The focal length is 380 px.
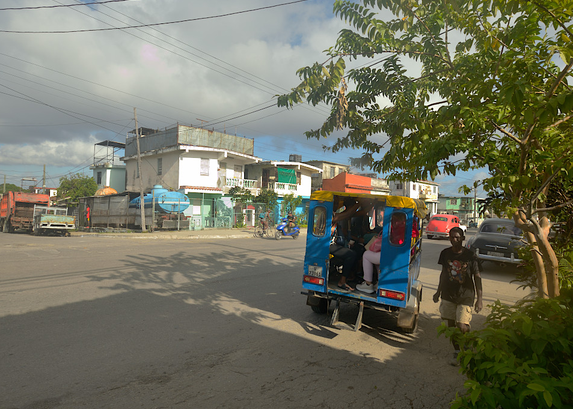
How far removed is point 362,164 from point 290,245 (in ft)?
42.4

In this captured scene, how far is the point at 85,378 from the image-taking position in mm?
4049

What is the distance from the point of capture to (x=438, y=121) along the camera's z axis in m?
4.24

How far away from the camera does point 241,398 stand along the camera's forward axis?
3721 millimetres

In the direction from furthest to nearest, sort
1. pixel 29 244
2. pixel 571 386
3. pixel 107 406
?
pixel 29 244, pixel 107 406, pixel 571 386

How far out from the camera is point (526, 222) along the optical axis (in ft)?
13.3

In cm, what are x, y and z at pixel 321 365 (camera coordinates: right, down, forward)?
(44, 198, 461)

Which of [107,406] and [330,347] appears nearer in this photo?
[107,406]

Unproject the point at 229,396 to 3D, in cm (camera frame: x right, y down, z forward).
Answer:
(-56, 190, 375)

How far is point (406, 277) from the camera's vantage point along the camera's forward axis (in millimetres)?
5448

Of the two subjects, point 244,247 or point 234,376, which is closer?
point 234,376

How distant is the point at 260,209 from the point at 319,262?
27692 mm

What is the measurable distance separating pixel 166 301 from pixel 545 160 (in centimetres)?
658

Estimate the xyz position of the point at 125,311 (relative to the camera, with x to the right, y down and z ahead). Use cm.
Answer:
(-274, 183, 656)

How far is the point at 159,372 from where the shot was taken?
13.9 feet

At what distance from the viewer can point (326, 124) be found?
6.47 meters

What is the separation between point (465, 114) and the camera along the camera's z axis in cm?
339

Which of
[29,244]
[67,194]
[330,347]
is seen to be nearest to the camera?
[330,347]

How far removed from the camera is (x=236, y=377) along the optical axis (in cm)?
417

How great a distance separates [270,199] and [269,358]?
2890 centimetres

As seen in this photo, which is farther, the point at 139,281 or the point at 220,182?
the point at 220,182

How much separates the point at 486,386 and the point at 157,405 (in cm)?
285

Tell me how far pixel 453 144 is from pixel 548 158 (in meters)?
0.76
